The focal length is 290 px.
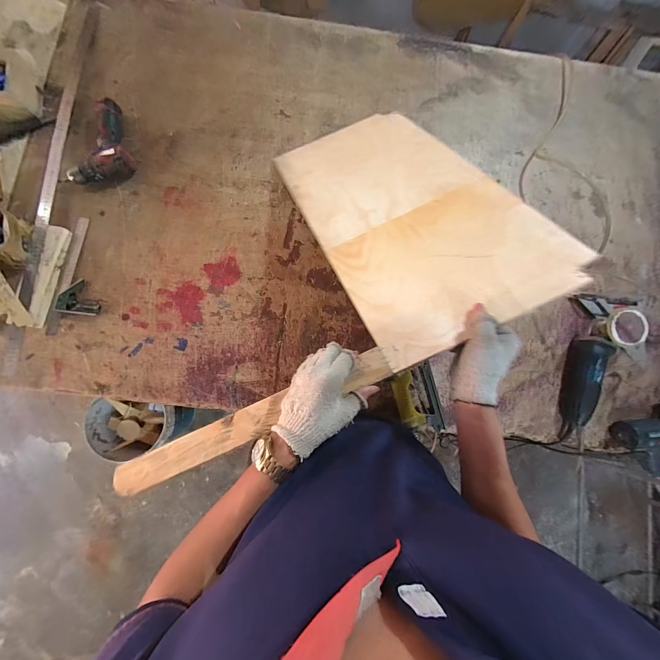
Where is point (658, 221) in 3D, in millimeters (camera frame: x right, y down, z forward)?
(857, -284, 751)

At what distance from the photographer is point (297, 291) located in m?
0.698

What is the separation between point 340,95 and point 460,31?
38.91 inches

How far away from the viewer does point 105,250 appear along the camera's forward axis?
0.676 m

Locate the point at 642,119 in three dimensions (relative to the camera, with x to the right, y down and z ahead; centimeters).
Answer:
(91.5, -61.8, 84.4)

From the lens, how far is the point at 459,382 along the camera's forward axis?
38.9cm

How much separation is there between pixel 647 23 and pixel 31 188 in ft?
6.917

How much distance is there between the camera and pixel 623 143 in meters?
0.796

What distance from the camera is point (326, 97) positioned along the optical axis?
29.97 inches

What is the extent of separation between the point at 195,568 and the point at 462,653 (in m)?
0.304

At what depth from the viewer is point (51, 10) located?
751mm

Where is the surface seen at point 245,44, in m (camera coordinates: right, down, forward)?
(-0.223, -0.752, 0.758)

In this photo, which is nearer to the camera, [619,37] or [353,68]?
[353,68]

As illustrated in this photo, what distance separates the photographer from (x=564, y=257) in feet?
1.372

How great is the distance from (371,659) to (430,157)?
711mm

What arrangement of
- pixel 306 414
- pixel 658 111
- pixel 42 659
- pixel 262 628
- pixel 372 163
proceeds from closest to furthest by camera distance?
pixel 262 628 → pixel 306 414 → pixel 372 163 → pixel 658 111 → pixel 42 659

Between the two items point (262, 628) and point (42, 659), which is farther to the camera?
point (42, 659)

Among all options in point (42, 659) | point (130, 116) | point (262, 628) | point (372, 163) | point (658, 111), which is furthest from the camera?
point (42, 659)

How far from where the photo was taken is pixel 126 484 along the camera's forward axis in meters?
0.405

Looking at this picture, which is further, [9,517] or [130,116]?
[9,517]

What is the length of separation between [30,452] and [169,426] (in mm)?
692

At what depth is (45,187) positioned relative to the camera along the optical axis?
0.660 m

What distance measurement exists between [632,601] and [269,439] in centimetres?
177.7
